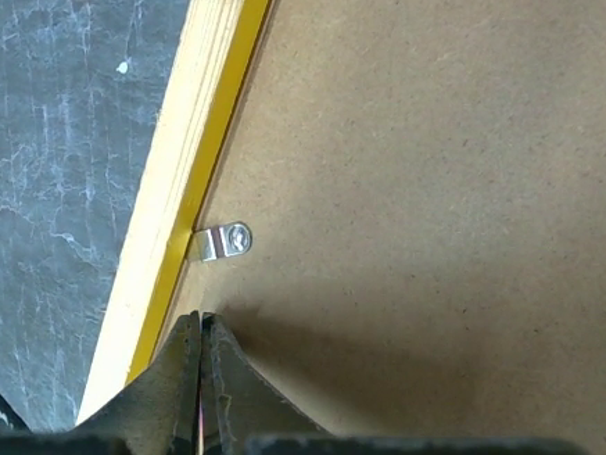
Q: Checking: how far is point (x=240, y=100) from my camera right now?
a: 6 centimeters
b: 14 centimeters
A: b: 14 centimeters
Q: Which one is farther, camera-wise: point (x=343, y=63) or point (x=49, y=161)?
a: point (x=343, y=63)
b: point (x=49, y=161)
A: b: point (x=49, y=161)
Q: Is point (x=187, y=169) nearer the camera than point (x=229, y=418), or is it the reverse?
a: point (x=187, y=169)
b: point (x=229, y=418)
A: b: point (x=229, y=418)
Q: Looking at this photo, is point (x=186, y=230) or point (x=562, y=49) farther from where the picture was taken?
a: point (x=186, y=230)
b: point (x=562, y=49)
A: a: point (x=186, y=230)
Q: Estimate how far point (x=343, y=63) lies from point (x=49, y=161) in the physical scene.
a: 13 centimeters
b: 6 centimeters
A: a: 13 centimeters
